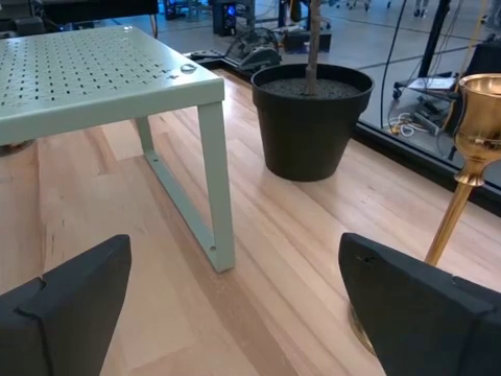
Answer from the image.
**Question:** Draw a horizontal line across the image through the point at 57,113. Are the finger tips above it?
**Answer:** no

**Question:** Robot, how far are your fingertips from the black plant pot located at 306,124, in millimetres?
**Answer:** 235mm

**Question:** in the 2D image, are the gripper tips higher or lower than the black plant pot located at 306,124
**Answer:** lower

